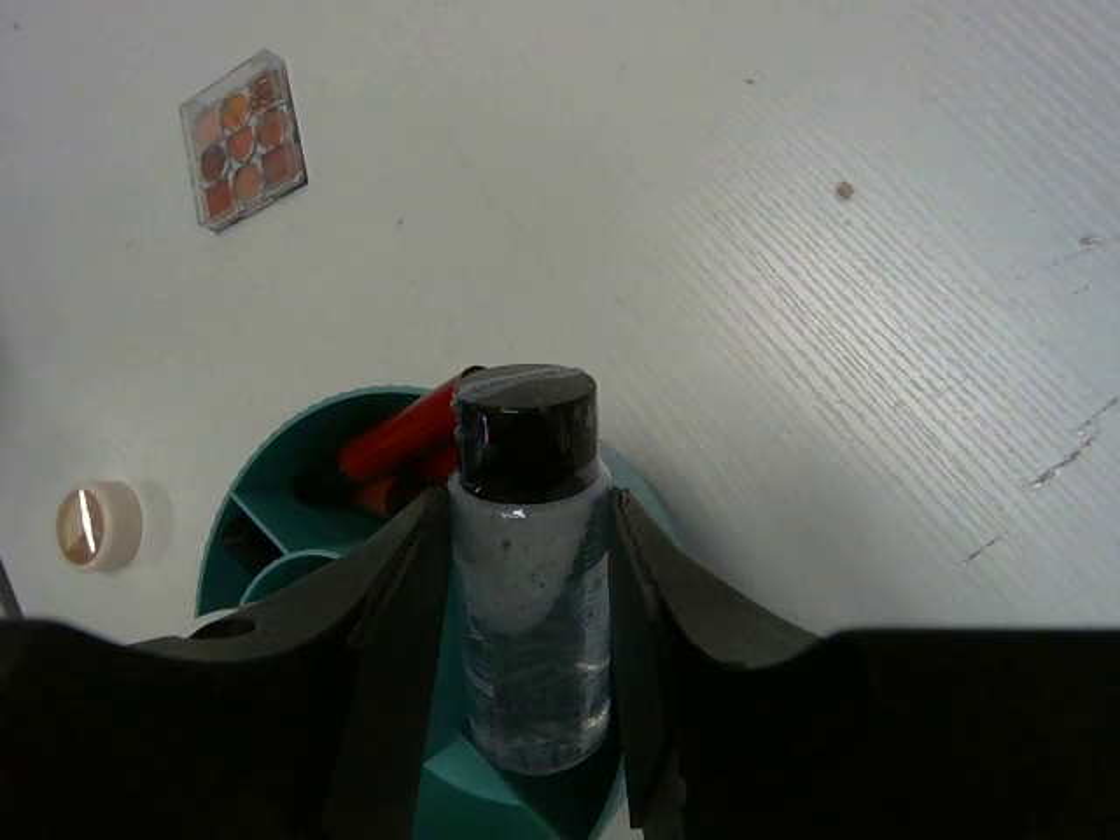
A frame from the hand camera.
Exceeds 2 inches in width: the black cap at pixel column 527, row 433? No.
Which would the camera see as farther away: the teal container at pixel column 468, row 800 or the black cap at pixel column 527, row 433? The teal container.
